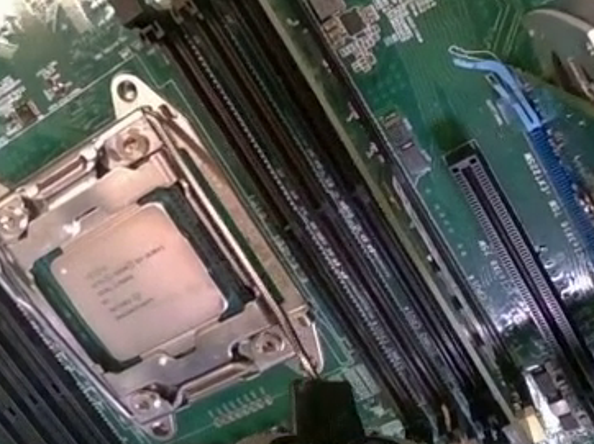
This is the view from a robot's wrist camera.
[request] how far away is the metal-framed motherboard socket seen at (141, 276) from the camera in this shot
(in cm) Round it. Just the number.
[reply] 18
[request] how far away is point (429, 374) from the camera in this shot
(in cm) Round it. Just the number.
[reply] 19
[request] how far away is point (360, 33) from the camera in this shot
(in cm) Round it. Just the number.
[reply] 16
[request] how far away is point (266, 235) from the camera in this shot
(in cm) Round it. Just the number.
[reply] 18
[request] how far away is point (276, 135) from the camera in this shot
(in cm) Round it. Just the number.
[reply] 17
